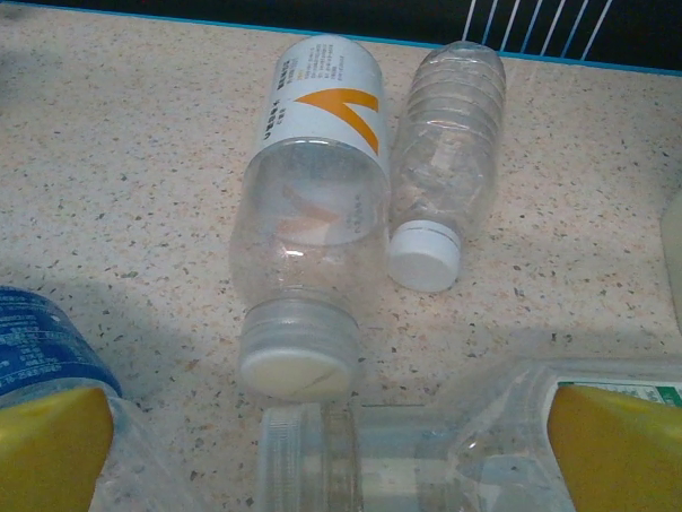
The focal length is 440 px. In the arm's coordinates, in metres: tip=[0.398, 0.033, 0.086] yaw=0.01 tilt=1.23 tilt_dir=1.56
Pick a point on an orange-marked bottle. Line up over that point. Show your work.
Orange-marked bottle: at (309, 208)
Going straight down, the gripper lands at: (316, 503)
Gap right in the image ≈ -0.005 m
Gap up in the image ≈ 0.090 m
Image right, in the arm's axes = (cos(yaw), sin(yaw)) = (cos(0.01), sin(0.01)) = (1.000, 0.010)
Image up, in the arm's axes = (-sin(yaw), cos(yaw)) = (-0.010, 1.000)
Move = gap right * image right + gap up * image up = -0.005 * (1.000, 0.010) + 0.090 * (-0.010, 1.000) = (-0.006, 0.090) m
Goal = tip + move = (0.398, 0.033) + (-0.006, 0.090) = (0.392, 0.123) m
Length of the move = sqrt((-0.006)^2 + 0.090^2) = 0.090 m
Lined up before the move (within 0.02 m)? 0.090 >= 0.02, so no
